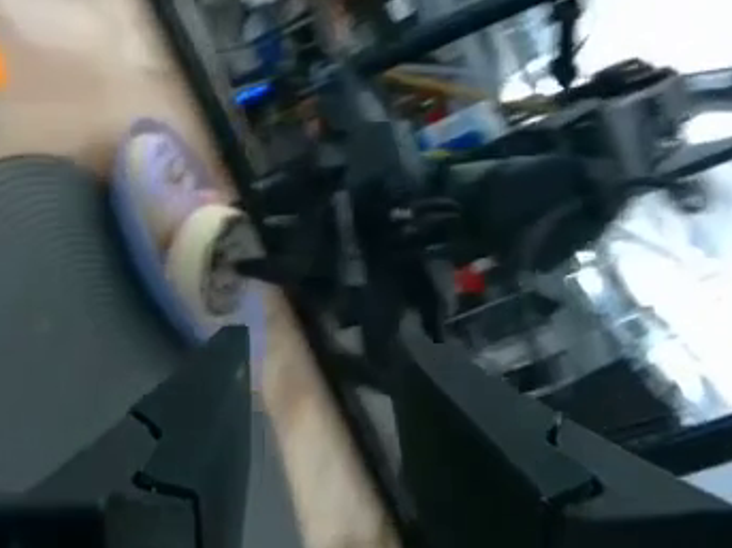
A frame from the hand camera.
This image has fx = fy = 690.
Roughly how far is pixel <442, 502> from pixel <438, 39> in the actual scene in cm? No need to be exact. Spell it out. one hundred eight centimetres
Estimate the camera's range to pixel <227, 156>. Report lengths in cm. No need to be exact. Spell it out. seventy-one centimetres
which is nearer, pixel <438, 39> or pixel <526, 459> pixel <526, 459>
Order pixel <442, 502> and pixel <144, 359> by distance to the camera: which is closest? pixel <442, 502>
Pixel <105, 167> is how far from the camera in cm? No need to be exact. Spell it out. forty-three centimetres
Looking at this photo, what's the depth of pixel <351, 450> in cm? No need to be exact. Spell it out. seventy-one centimetres
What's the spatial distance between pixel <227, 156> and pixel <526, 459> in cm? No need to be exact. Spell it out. sixty-seven centimetres
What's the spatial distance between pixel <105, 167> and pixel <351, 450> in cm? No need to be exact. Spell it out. forty centimetres
